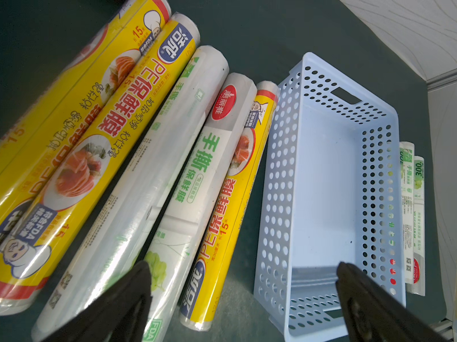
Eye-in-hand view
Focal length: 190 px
**Panning which way, left or right, would bring the yellow-labelled cylindrical plastic-wrap roll @ (74, 165) through the centre of the view before it exits?
1. right
2. left**
2.

**Of the slim yellow roll @ (230, 213) and the yellow-labelled cylindrical plastic-wrap roll @ (74, 165), how many sit further right in the photo than the yellow-labelled cylindrical plastic-wrap roll @ (74, 165): one or none?
1. none
2. one**
2.

